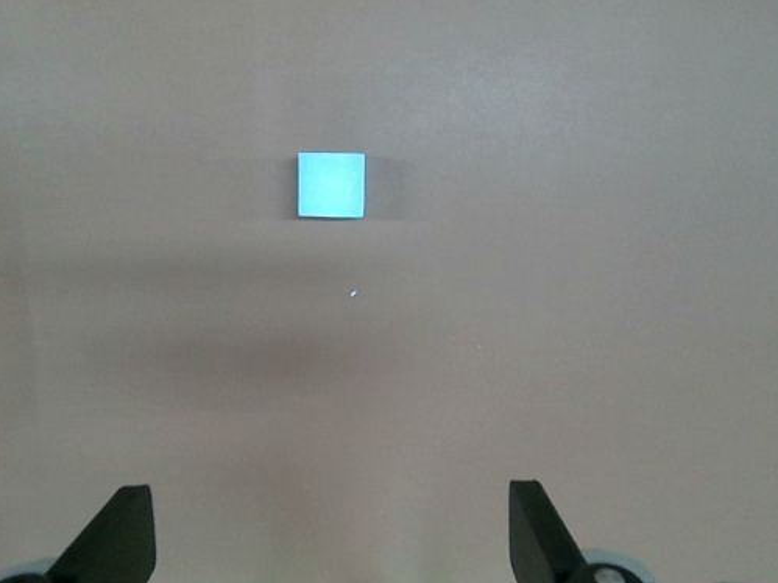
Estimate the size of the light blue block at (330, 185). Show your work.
Real span ≈ 6.0 cm
Endpoints: (298, 185), (364, 185)
Apparent span = 364 - 298 = 66 px
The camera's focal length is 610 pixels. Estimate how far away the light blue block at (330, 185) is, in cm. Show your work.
Distance = focal length * real span / apparent span = 610 * 6.0 / 66 = 55.5 cm
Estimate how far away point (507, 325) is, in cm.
63.9
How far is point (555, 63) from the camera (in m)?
0.592
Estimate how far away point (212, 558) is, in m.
0.692
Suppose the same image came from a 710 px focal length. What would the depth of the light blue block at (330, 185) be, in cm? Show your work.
Distance = focal length * real span / apparent span = 710 * 6.0 / 66 = 64.5 cm
